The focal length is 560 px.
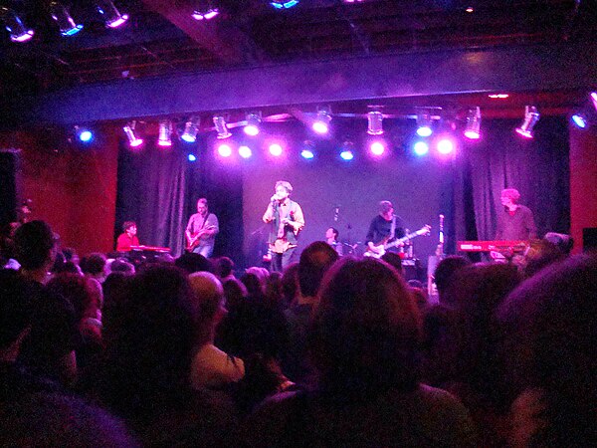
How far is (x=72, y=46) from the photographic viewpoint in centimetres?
782

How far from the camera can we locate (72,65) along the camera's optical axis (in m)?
9.02

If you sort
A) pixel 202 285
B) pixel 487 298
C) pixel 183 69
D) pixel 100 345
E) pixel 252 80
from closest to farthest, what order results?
pixel 487 298 < pixel 202 285 < pixel 100 345 < pixel 252 80 < pixel 183 69

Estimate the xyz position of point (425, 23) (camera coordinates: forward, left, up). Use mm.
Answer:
(6926, -1580, 2497)

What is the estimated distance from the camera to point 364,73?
7.03m

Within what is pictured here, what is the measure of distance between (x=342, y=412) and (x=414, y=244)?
10.4 m

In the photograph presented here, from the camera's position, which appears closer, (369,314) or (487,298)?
(369,314)

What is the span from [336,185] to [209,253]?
3.18m

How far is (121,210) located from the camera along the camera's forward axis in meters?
12.7

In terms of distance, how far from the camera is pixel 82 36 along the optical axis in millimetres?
7723

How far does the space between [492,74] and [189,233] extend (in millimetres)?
6811

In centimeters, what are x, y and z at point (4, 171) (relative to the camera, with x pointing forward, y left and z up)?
(679, 359, 64)

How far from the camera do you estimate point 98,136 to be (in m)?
12.0

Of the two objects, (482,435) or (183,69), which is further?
(183,69)

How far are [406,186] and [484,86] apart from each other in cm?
522

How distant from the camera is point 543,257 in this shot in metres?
3.51

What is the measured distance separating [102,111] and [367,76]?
4.17 meters

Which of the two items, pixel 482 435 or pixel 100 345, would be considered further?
pixel 100 345

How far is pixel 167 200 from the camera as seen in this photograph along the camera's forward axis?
1255cm

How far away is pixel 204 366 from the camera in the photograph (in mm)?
2236

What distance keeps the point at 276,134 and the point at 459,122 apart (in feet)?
14.5

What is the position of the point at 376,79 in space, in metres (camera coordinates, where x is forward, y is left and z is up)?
(6.98, -0.98, 1.82)

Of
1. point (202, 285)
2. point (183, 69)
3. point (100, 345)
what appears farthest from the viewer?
point (183, 69)
